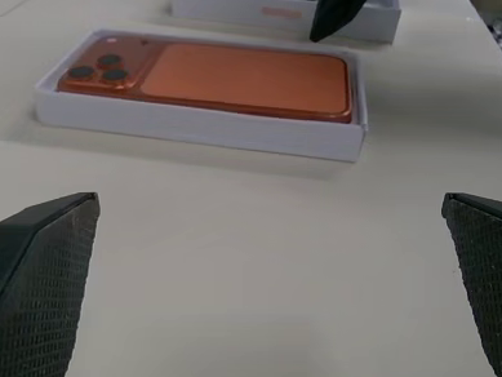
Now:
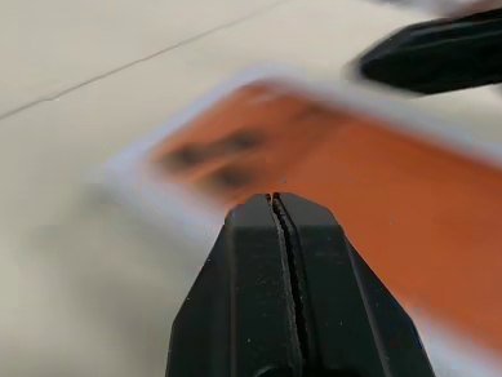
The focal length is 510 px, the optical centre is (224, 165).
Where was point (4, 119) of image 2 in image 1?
out of view
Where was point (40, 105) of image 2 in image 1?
out of view
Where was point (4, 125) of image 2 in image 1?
out of view
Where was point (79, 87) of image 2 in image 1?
out of view
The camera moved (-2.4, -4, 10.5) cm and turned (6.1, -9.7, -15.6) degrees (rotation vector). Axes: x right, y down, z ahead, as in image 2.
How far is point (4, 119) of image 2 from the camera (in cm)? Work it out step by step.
Match in image 1: out of view, so can't triangulate
Depth ≈ 24.3 cm
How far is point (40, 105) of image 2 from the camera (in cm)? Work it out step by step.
Match in image 1: out of view, so can't triangulate
Depth ≈ 26.0 cm
